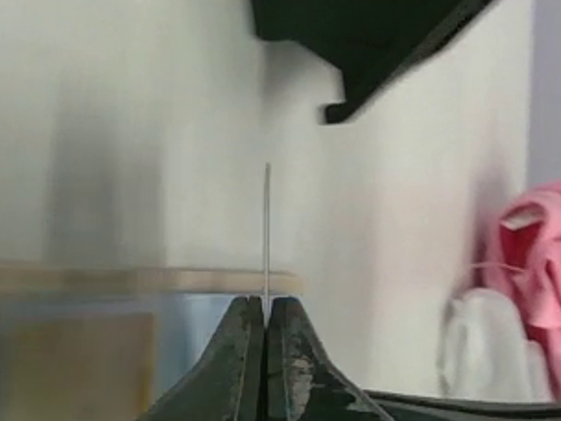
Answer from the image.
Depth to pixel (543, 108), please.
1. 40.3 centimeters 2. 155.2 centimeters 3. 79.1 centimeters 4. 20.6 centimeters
3
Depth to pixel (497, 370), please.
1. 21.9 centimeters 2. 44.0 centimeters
2
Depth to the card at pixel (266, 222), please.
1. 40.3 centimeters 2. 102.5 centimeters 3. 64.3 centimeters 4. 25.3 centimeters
4
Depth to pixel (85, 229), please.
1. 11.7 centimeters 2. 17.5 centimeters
2
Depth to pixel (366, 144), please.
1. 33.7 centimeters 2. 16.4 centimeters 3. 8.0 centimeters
1
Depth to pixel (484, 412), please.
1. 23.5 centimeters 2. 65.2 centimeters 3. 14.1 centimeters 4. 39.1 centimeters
1
